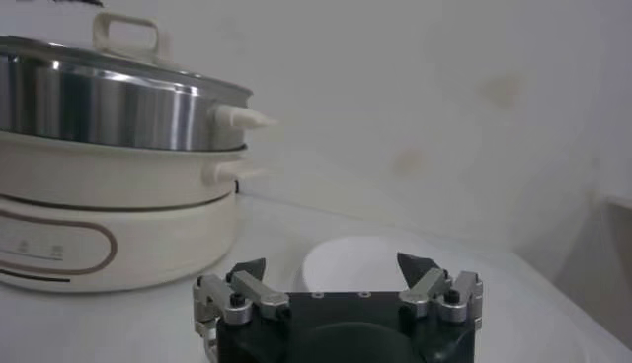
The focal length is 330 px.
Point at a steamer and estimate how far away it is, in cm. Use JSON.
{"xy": [109, 108], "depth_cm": 27.3}
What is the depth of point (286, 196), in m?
0.740
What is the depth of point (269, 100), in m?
0.724
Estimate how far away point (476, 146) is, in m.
0.666
